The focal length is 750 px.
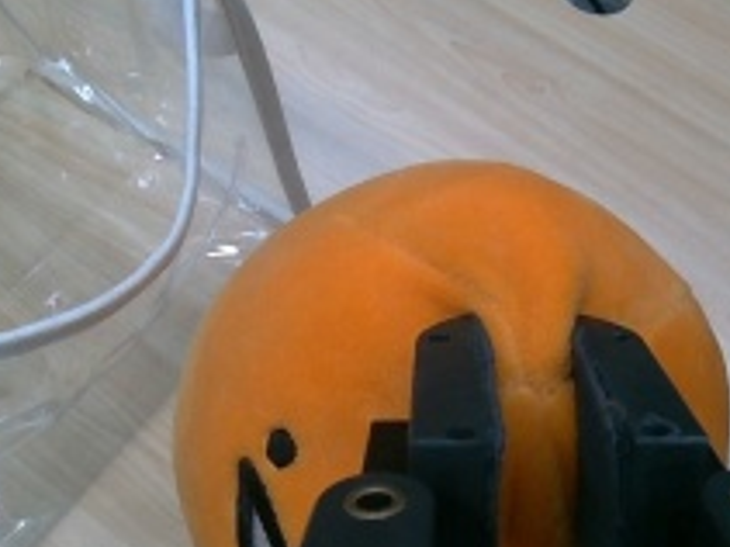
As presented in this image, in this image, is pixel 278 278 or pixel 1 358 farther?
pixel 1 358

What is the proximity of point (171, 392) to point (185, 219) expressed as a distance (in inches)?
3.69

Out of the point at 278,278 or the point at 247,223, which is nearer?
the point at 278,278

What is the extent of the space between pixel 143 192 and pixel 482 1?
0.240 m

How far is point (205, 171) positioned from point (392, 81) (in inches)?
4.79

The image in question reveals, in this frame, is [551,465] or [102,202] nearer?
[551,465]

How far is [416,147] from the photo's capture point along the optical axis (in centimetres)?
43.8

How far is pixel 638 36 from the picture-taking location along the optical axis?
47.1cm

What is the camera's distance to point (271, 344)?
12.6cm

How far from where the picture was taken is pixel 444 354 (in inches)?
3.56

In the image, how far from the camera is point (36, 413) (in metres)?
0.377

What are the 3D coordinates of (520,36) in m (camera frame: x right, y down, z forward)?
(0.099, -0.148, 0.472)

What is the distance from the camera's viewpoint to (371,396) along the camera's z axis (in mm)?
107

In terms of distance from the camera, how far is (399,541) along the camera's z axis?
2.44 inches

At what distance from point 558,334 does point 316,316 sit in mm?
39

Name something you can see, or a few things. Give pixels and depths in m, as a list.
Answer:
- toy [333, 306]: 0.119 m

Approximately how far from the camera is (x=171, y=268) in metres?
0.408

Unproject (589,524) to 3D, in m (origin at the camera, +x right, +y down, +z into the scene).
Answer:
(0.026, 0.029, 0.083)
